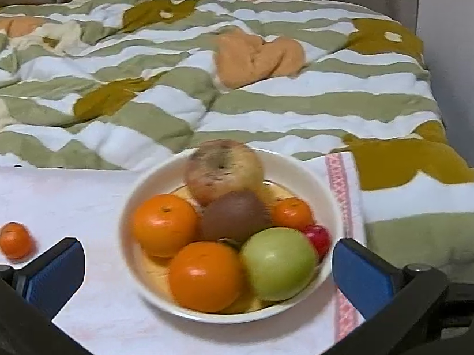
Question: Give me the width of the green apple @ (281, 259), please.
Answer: Just about 5 cm.

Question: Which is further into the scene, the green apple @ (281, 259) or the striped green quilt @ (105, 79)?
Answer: The more distant is the striped green quilt.

